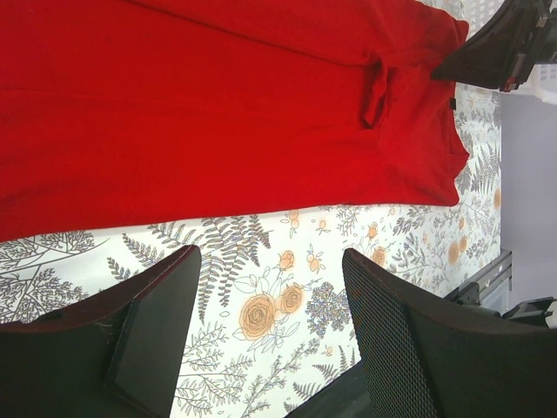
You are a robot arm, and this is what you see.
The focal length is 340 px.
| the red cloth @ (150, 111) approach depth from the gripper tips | 5 inches |
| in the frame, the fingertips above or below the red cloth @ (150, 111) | below |
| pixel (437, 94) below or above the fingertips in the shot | above |
